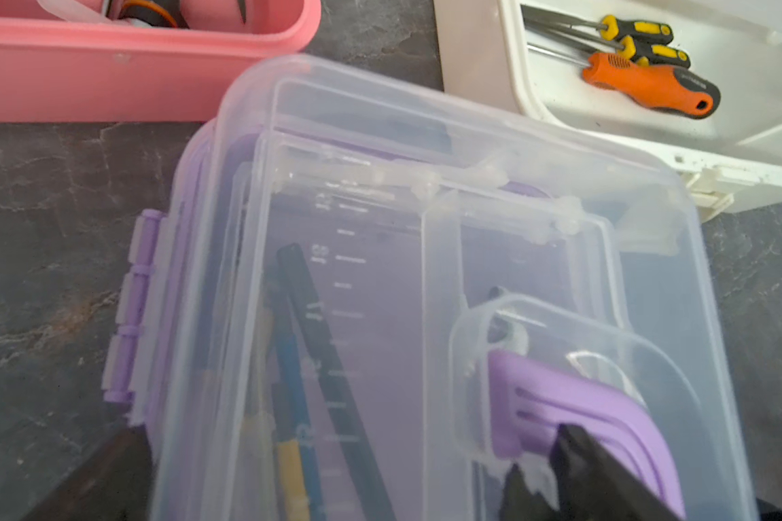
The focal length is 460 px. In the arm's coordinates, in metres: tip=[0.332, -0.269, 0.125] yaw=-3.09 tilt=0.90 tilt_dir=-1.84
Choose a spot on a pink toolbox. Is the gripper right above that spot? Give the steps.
Pink toolbox: pixel (46, 68)
Where the gripper would land: (240, 419)
Error right in the image ~ -0.085 m
Error up in the image ~ 0.109 m
Image right, in the arm's axes = (cos(yaw), sin(yaw)) = (cos(-3.09), sin(-3.09)) = (-0.999, -0.052)
Image up, in the arm's axes = (-sin(yaw), cos(yaw)) = (0.052, -0.999)
Move = error right * image right + error up * image up = -0.085 * (-0.999, -0.052) + 0.109 * (0.052, -0.999) = (0.091, -0.104) m
New position = tip + move = (0.332, -0.269) + (0.091, -0.104) = (0.423, -0.373) m
Distance to move = sqrt(0.091**2 + (-0.104)**2) = 0.138 m
Lined up (within 0.02 m)? 0.138 >= 0.02, so no
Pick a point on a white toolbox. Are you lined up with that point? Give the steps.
White toolbox: pixel (479, 27)
Where the gripper would land: (240, 419)
Error right in the image ~ 0.101 m
Error up in the image ~ 0.178 m
Image right, in the arm's axes = (cos(yaw), sin(yaw)) = (cos(-3.09), sin(-3.09)) = (-0.999, -0.052)
Image up, in the arm's axes = (-sin(yaw), cos(yaw)) = (0.052, -0.999)
Move = error right * image right + error up * image up = 0.101 * (-0.999, -0.052) + 0.178 * (0.052, -0.999) = (-0.092, -0.183) m
New position = tip + move = (0.332, -0.269) + (-0.092, -0.183) = (0.240, -0.452) m
Distance to move = sqrt((-0.092)**2 + (-0.183)**2) = 0.205 m
Lined up (within 0.02 m)? 0.205 >= 0.02, so no
